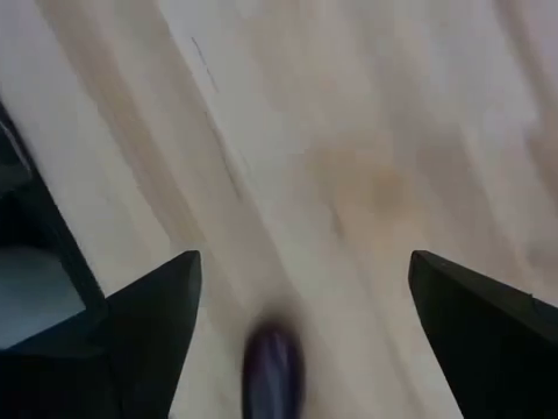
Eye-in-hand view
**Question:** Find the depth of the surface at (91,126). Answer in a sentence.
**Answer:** From the viewpoint of this photo, the surface at (91,126) is 0.273m away.

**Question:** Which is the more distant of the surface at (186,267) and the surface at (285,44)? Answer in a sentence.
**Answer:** As for the surface at (186,267) and the surface at (285,44), the farther away is the surface at (285,44).

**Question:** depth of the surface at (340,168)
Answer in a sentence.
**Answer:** The distance between the lens and the surface at (340,168) is 0.243m.

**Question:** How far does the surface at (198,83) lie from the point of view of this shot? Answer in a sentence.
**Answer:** Judging by eye, the surface at (198,83) is 0.253m from the camera.

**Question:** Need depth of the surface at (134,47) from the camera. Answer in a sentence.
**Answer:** In this image, the depth of the surface at (134,47) is roughly 0.258m.

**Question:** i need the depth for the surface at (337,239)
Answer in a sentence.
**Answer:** The surface at (337,239) lies at roughly 0.249m from the camera.

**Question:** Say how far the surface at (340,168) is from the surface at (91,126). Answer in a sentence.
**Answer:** The distance of the surface at (340,168) from the surface at (91,126) is about 0.182m.

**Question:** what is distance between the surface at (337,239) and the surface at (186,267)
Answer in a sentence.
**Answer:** The distance from the surface at (337,239) to the surface at (186,267) is 0.168m.

